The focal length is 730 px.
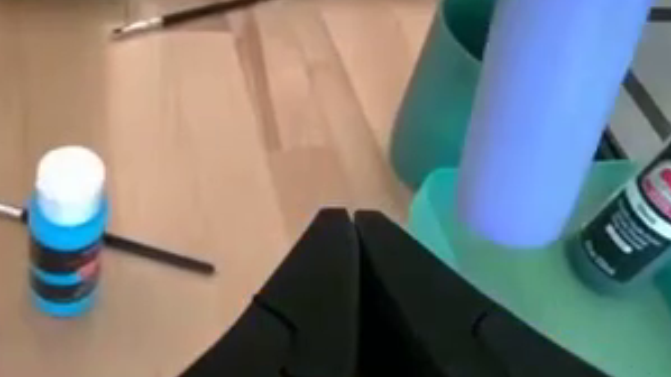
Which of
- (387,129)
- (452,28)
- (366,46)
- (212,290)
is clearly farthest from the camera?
(366,46)

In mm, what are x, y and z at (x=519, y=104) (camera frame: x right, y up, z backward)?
(65, 30, -261)

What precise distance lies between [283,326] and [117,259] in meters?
0.34

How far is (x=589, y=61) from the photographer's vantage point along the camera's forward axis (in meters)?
0.24

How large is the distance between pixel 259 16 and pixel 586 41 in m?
0.34

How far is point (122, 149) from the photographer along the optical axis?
42.5 cm

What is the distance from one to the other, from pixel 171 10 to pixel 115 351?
25.6 centimetres

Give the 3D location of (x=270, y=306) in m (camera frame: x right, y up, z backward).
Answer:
(-0.007, -0.012, -0.075)

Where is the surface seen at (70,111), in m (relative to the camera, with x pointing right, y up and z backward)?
(-0.161, 0.047, -0.430)

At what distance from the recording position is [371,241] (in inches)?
3.68

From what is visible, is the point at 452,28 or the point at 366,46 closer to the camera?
the point at 452,28

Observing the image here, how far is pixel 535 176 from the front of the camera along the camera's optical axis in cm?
28.0

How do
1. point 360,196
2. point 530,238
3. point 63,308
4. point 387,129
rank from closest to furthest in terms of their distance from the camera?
point 530,238
point 63,308
point 360,196
point 387,129

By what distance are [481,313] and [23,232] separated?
0.35m

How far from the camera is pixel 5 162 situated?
1.301 feet

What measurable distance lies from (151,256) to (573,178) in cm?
22.1

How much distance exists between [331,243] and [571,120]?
0.19 m

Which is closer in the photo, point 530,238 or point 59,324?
point 530,238

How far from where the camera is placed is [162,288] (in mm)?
384

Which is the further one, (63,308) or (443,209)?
(443,209)

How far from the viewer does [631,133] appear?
76.89 inches

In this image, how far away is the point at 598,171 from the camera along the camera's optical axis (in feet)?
1.48

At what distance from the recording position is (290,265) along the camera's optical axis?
85 mm
